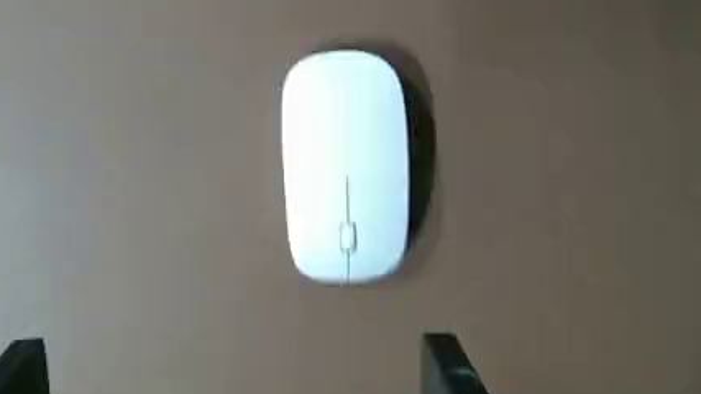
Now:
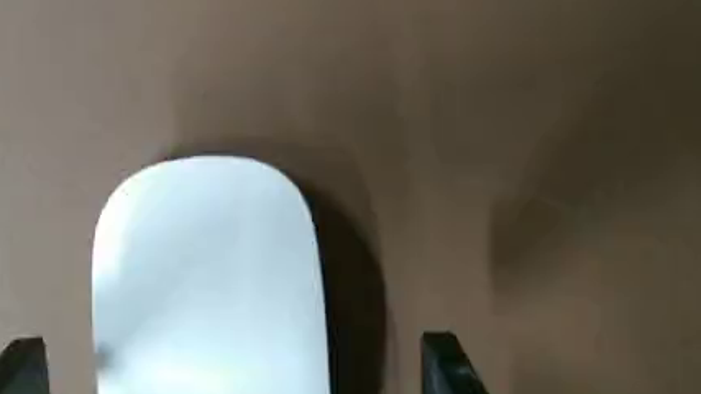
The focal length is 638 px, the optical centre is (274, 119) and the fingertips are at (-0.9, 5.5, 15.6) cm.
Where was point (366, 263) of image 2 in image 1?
[426, 117]
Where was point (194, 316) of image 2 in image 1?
[335, 136]
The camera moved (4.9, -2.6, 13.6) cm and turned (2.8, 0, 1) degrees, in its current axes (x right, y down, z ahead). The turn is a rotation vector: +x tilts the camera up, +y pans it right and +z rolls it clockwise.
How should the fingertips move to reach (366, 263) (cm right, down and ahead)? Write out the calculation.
Same point in image 1: (426, 117)
Lens distortion: small
Without the rotation = (426, 117) rotated by (-2.8, 0, -1) degrees = (426, 146)
Disparity in y = 146 - 263 = -117 px
Pixels from centre = 146 - 119 = 27 px
Depth = (focal length · move down - pixels from centre · move ahead) / disparity = (638 · (-2.6) - 27 · 13.6) / (-117) = (-1658.8 - 367.2) / (-117) = -2026 / (-117) = 17.3 cm
Right of the camera = (x - centre x) · depth / focal length = (366 - 274) · 17.3 / 638 = 2.5 cm
Down from the camera = (y - centre y) · depth / focal length = (263 - 119) · 17.3 / 638 = 3.9 cm
From the fingertips = (right, down, depth) - fingertips = (2.5, 3.9, 17.3) - (-0.9, 5.5, 15.6) = (3.4, -1.6, 1.7) cm
Would closing now pinch that exact spot? no
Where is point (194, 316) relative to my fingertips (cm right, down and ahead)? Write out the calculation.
Same point in image 1: (335, 136)
Lens distortion: small
Without the rotation = (335, 136) rotated by (-2.8, 0, -1) degrees = (336, 166)
Disparity in y = 166 - 316 = -150 px
Pixels from centre = 166 - 119 = 47 px
Depth = (focal length · move down - pixels from centre · move ahead) / disparity = (638 · (-2.6) - 47 · 13.6) / (-150) = (-1658.8 - 639.2) / (-150) = -2298 / (-150) = 15.3 cm
Right of the camera = (x - centre x) · depth / focal length = (194 - 274) · 15.3 / 638 = -1.9 cm
Down from the camera = (y - centre y) · depth / focal length = (316 - 119) · 15.3 / 638 = 4.7 cm
From the fingertips = (right, down, depth) - fingertips = (-1.9, 4.7, 15.3) - (-0.9, 5.5, 15.6) = (-1.0, -0.8, -0.3) cm
Would closing now pinch that exact spot? yes
